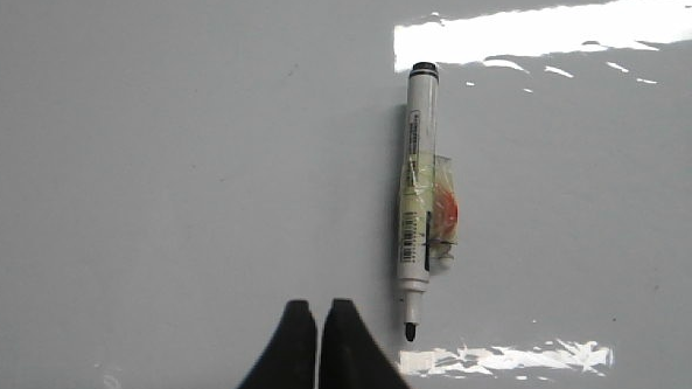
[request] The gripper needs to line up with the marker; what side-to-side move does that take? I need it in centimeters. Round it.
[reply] 5cm to the right
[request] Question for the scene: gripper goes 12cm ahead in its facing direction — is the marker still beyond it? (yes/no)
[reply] Yes
